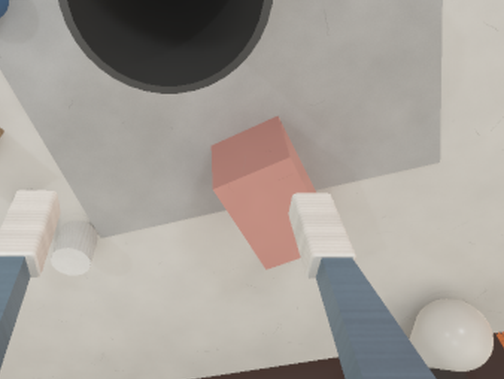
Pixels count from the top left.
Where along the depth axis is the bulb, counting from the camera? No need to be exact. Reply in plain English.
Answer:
Roughly 351 mm from the viewpoint.
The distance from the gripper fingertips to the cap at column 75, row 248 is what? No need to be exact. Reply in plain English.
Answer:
Approximately 217 mm.
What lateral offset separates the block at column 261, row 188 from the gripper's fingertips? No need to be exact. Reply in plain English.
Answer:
47 mm right to line up with the block at column 261, row 188.
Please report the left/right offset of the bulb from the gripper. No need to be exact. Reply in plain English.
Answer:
Roughly 211 mm right for the bulb.
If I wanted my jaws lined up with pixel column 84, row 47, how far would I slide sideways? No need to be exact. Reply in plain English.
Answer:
32 mm left, approximately.
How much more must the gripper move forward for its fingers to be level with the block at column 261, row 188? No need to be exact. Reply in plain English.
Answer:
That'd be 107 mm.
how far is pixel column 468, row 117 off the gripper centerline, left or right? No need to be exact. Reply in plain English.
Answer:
Maybe 186 mm right.
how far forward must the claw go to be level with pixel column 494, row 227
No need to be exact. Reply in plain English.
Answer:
Around 148 mm forward.
